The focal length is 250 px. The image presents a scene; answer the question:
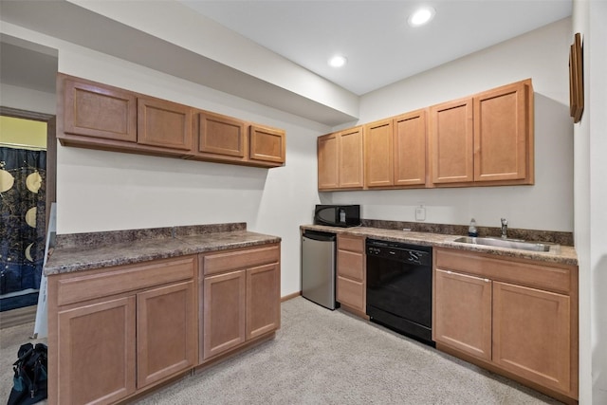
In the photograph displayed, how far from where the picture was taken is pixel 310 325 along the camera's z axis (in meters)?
2.69

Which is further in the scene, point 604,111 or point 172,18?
point 172,18

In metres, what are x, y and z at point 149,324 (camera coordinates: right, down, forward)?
(-1.01, 0.80, 1.67)

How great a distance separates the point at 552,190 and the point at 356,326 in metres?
2.15

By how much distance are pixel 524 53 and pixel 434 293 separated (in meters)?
2.26

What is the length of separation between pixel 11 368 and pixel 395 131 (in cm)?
399

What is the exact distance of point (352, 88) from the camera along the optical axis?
3.35m

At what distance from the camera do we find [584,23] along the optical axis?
49.6 inches

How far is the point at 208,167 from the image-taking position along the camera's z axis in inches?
104

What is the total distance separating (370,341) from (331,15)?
2867 millimetres

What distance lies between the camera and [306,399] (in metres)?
1.70

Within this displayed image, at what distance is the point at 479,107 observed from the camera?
226cm

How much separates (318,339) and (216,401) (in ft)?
3.42

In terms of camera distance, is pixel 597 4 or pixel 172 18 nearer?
pixel 597 4

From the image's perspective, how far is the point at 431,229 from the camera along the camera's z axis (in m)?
2.87

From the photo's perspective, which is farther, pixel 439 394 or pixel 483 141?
pixel 483 141

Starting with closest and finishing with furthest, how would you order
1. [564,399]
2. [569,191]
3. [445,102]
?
1. [564,399]
2. [569,191]
3. [445,102]

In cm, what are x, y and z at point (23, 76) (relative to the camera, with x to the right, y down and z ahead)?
(-251, -113, 228)

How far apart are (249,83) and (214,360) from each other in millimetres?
2514

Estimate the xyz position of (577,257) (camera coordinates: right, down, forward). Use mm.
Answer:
(1732, 348, 1611)

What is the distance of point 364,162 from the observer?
3176 millimetres

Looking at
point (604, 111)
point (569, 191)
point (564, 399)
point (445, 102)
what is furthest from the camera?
point (445, 102)

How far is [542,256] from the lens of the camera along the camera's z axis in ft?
5.47
